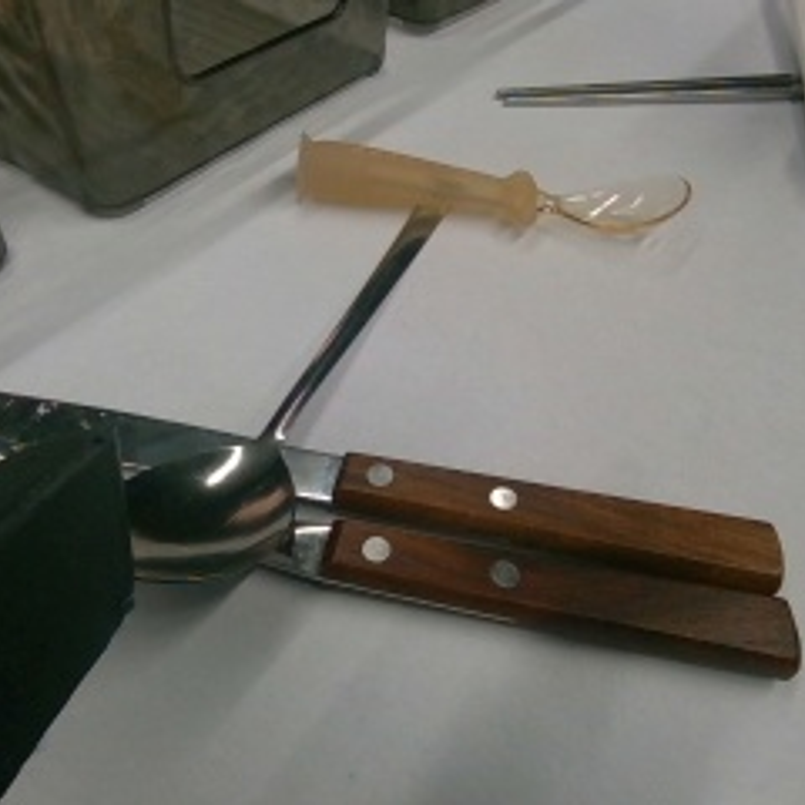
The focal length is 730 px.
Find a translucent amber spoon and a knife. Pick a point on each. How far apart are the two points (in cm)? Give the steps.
Translucent amber spoon: pixel (353, 176), depth ≈ 23.5 cm
Knife: pixel (699, 545), depth ≈ 15.5 cm
Difference in the image plane ≈ 13.1 cm
Depth difference = 23.5 - 15.5 = 8.0 cm
Distance = sqrt(difference in the image plane^2 + depth difference^2) = sqrt(13.1^2 + 8.0^2) = 15.3 cm
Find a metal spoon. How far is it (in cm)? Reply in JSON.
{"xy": [216, 498], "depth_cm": 13.7}
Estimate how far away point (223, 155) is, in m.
0.253
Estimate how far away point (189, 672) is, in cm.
14.0
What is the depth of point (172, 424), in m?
0.173
